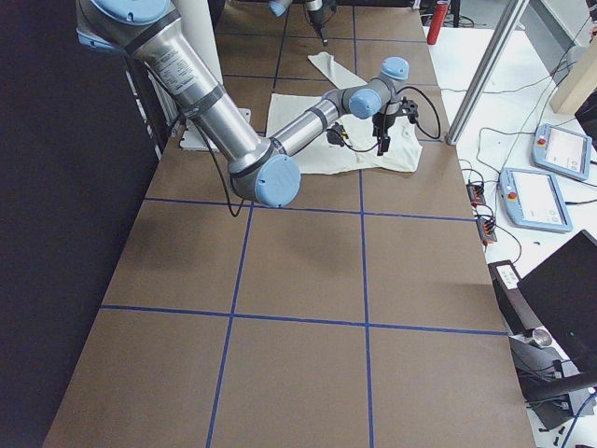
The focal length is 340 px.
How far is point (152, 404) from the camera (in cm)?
88.5
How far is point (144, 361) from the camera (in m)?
0.94
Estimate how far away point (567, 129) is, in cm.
162.8
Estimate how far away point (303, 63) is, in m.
1.78
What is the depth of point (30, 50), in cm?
75.2
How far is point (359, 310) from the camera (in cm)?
103.0
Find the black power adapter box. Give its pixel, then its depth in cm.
(518, 315), 106.7 cm
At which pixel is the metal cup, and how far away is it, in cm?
(541, 337), 106.2 cm
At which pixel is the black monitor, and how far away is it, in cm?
(562, 292), 87.0 cm
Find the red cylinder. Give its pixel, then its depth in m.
(439, 15), 1.960 m
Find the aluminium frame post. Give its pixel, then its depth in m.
(501, 30), 1.059 m
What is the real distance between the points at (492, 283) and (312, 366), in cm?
62.4
